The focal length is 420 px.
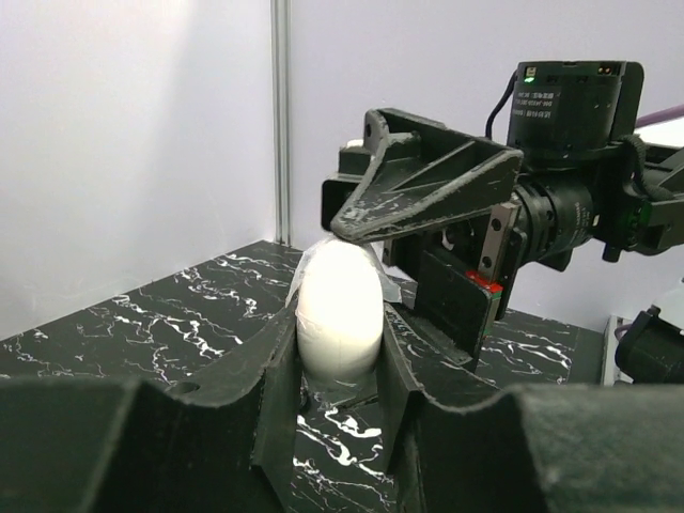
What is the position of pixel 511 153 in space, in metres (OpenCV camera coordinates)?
(0.065, -0.041, 0.160)

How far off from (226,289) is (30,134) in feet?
1.224

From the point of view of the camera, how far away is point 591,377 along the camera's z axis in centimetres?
56.7

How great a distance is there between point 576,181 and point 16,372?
2.169ft

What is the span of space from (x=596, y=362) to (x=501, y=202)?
0.553m

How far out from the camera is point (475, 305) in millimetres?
205

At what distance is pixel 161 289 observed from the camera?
2.503 feet

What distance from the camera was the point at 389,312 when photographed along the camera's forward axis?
13.3cm

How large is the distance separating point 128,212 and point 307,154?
1.347ft

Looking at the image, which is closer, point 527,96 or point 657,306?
point 527,96

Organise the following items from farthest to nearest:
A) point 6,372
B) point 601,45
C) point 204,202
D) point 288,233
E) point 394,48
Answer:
point 288,233 > point 204,202 > point 394,48 > point 601,45 > point 6,372

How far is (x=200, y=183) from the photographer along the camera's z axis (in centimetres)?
83.3

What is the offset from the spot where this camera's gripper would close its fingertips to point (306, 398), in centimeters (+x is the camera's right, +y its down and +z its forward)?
(-4.4, 14.9, 35.8)

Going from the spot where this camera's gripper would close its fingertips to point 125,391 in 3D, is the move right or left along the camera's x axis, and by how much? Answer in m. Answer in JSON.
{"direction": "left", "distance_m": 0.018}

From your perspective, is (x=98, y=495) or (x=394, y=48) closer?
(x=98, y=495)

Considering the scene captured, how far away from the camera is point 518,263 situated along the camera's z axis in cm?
19.8

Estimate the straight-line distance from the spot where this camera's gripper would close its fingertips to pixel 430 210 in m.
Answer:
0.050

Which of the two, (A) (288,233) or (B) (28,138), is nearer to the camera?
(B) (28,138)

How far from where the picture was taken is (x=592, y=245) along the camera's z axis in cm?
71.4

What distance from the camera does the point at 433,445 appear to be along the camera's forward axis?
6.8cm

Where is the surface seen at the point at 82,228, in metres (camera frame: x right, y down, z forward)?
(-0.416, -0.052, 0.659)

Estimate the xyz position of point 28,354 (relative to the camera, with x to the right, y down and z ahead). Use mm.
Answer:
(-436, 130, 570)

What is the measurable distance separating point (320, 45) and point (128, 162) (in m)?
0.452

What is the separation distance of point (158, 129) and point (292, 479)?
0.613 m

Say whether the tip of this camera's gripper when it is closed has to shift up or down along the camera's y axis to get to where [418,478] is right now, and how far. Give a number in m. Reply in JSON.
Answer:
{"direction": "down", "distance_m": 0.023}

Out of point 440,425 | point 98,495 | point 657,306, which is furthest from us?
point 657,306

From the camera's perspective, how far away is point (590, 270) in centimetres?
72.8
